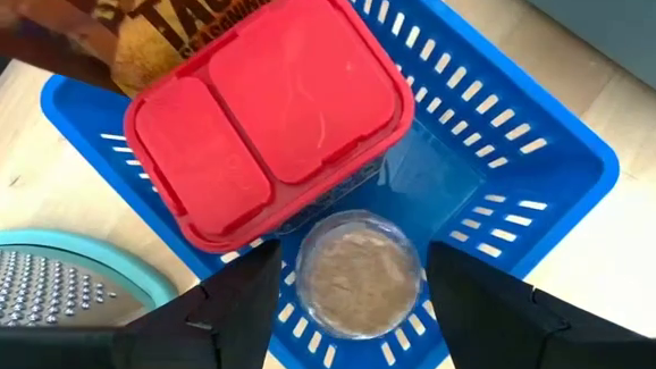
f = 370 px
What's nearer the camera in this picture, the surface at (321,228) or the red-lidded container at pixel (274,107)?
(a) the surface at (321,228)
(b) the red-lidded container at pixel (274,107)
b
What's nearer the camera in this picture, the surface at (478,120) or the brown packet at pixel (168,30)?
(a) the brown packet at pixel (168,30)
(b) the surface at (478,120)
a
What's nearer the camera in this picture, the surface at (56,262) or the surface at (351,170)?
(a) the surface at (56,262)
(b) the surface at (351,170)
b
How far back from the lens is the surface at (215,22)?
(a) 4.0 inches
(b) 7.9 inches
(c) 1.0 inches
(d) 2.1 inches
a
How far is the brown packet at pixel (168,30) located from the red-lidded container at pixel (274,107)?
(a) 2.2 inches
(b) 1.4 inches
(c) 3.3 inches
b
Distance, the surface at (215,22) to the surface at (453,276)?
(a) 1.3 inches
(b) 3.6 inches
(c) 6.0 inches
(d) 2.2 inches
b
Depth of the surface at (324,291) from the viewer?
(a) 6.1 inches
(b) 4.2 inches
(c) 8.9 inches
b
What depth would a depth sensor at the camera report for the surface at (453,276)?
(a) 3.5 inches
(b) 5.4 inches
a
